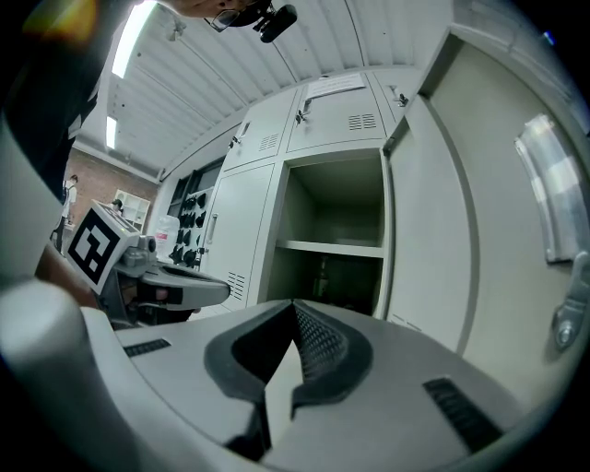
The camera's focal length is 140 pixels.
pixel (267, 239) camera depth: 32 centimeters
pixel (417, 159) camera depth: 15 centimeters
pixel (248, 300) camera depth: 30 centimeters
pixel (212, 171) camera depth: 235 centimeters
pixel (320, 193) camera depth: 54 centimeters
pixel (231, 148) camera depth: 52 centimeters
